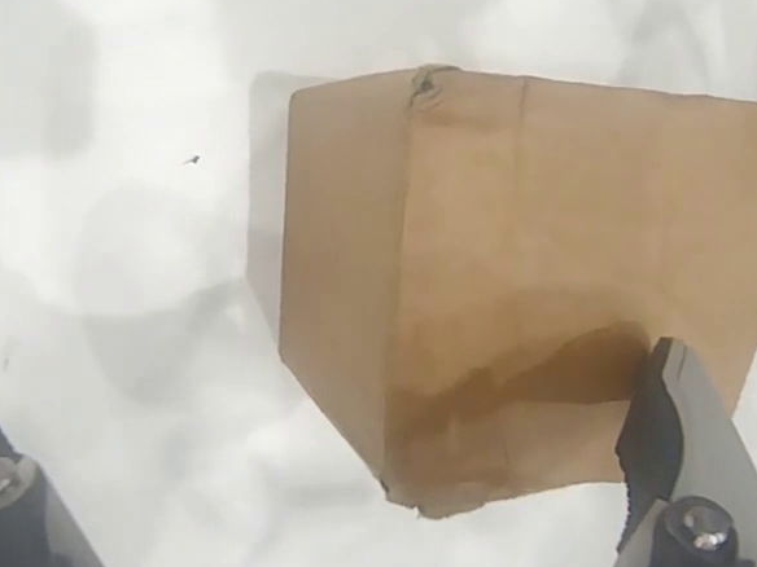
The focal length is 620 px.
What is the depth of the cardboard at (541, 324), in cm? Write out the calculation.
Physical span ≈ 7.9 cm
Opposite edges: (523, 493), (569, 83)
Apparent span = √((569 − 523)² + (493 − 83)²) = 413 px
Depth = focal length × physical span ÷ apparent span = 620 × 7.9 ÷ 413 = 11.9 cm
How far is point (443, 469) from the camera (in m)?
0.118
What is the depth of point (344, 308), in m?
0.130
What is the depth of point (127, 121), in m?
0.157
